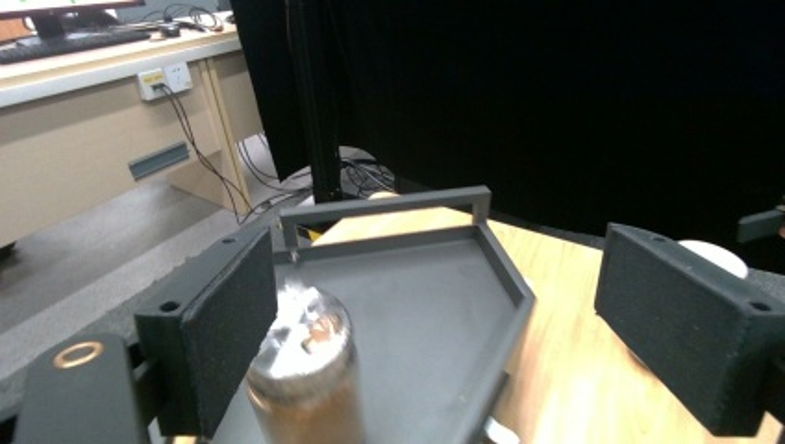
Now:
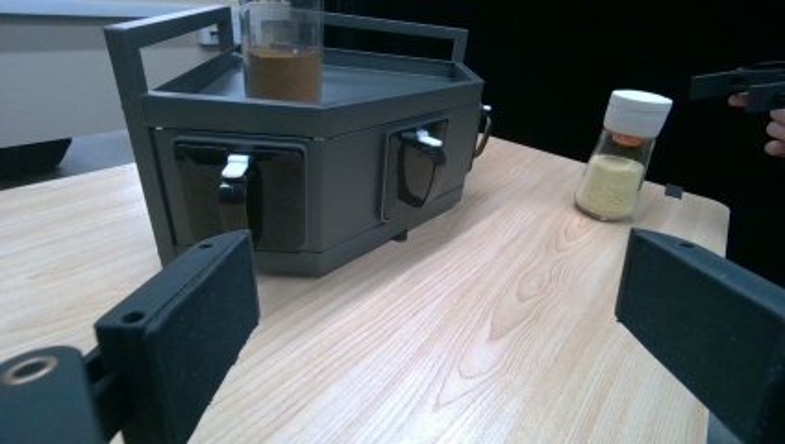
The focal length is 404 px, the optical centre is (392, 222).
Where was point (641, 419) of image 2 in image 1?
out of view
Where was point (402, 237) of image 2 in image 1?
out of view
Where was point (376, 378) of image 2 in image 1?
out of view
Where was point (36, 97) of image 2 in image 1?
out of view
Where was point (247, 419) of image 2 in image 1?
out of view
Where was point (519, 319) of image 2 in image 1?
out of view
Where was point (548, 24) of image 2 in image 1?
[544, 88]
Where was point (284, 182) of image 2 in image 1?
out of view
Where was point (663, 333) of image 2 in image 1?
on the gripper
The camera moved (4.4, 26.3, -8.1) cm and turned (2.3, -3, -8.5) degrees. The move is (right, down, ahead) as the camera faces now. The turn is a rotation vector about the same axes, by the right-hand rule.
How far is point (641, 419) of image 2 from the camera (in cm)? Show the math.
Match in image 1: out of view, so can't triangulate
Depth by eye ~ 26.8 cm
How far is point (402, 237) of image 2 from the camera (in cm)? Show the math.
Match in image 1: out of view, so can't triangulate
Depth by eye ~ 44.9 cm
